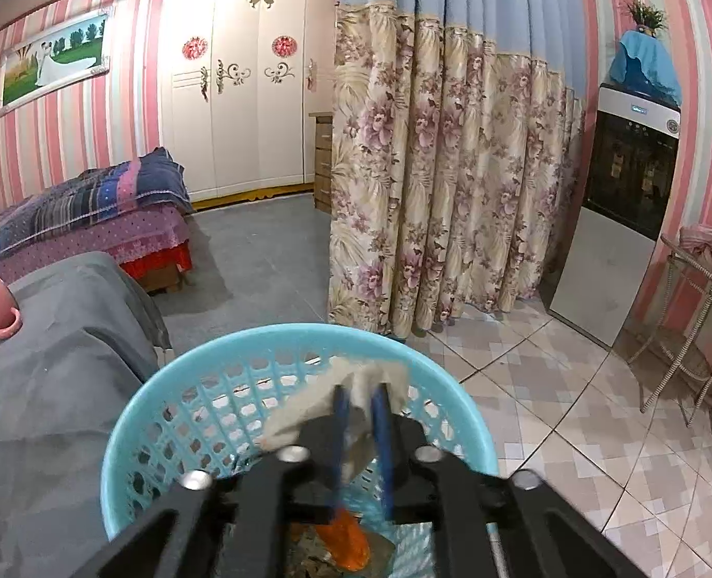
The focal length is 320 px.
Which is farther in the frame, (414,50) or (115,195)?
(115,195)

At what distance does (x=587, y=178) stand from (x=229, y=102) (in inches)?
97.38

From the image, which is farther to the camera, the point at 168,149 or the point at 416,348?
the point at 168,149

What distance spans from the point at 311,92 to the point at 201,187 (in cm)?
125.9

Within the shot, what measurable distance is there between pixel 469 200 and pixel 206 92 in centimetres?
227.9

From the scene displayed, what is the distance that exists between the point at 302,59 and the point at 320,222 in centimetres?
158.0

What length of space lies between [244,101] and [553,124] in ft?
7.489

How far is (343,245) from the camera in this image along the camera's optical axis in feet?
2.598

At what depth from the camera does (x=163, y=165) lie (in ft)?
4.266

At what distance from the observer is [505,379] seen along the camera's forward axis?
89.4 centimetres

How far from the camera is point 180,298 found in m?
1.235

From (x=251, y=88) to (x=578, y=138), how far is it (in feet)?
7.688

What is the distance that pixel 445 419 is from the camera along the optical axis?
0.688ft

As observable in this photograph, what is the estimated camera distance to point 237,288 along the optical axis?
52.06 inches

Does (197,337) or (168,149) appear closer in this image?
(197,337)

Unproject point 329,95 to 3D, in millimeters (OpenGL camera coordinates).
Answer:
(-243, 1770, -2516)

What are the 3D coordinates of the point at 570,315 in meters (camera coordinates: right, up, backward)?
(0.918, -0.097, -1.141)

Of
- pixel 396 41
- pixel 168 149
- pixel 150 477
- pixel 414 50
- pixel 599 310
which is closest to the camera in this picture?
pixel 150 477

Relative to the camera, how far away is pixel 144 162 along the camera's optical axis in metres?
1.478

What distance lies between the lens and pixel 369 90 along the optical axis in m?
0.584

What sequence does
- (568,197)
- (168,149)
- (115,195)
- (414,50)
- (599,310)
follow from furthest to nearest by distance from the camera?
1. (168,149)
2. (568,197)
3. (599,310)
4. (115,195)
5. (414,50)

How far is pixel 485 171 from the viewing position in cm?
82.8

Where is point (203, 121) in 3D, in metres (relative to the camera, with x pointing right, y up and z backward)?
(-1.201, 1.347, -2.063)
